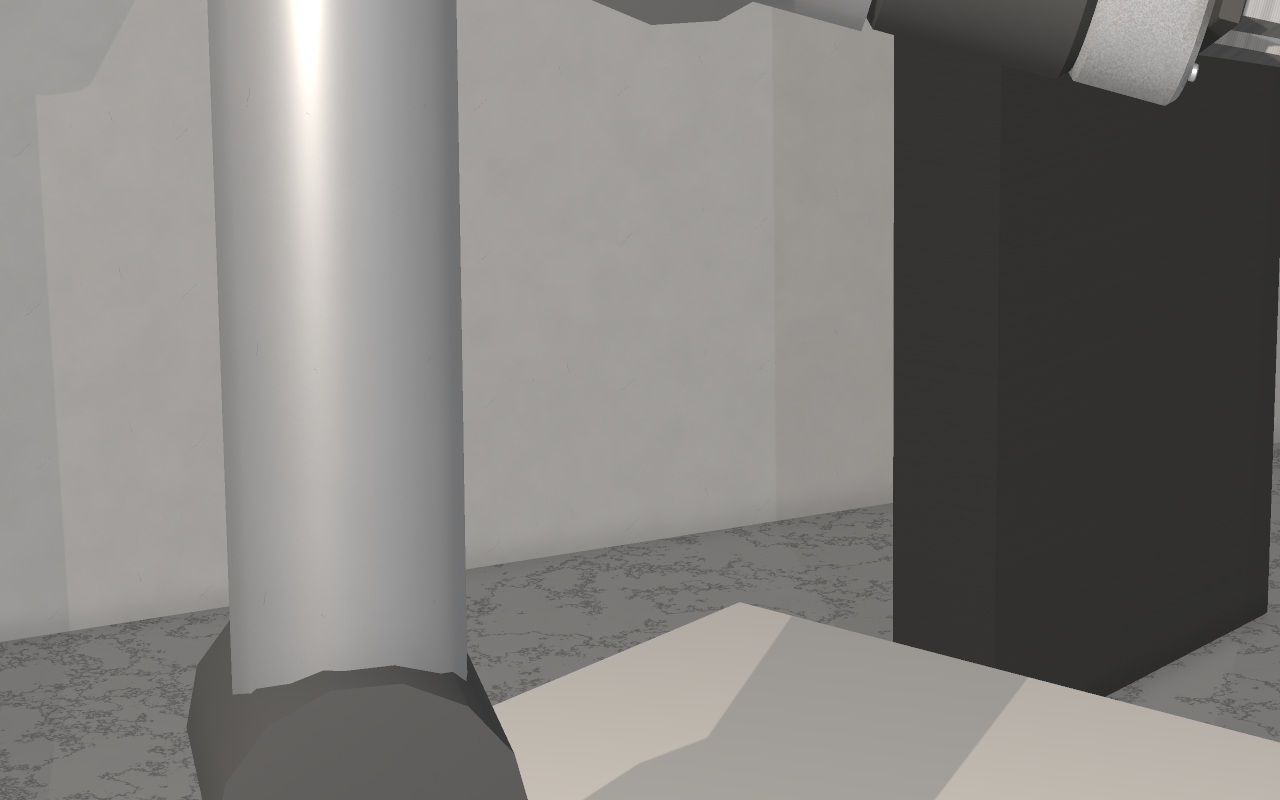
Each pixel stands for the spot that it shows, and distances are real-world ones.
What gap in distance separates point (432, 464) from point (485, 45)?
3351 millimetres

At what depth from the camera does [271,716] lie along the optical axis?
2.792 feet

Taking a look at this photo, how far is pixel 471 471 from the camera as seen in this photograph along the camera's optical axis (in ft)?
14.14

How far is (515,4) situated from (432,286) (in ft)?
11.04

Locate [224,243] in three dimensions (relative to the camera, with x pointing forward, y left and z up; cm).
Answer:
(84.9, 10.5, 4.0)

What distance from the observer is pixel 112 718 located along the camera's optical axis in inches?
151.70

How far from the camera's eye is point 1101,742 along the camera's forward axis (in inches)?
55.62

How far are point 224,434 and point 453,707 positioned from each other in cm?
9.3

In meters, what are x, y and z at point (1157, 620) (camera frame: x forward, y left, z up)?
(3.914, -0.604, -0.257)

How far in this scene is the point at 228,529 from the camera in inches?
34.40

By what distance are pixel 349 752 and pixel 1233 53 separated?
31.9cm

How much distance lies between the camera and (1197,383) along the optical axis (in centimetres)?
389.4

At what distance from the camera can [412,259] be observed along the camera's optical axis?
840 millimetres

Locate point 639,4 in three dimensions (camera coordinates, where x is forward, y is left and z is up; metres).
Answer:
(0.886, 0.000, 0.104)

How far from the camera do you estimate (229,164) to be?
0.84 m

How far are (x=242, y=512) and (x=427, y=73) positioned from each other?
125 millimetres

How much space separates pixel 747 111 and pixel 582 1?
0.917ft

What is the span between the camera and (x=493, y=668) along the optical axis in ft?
13.08
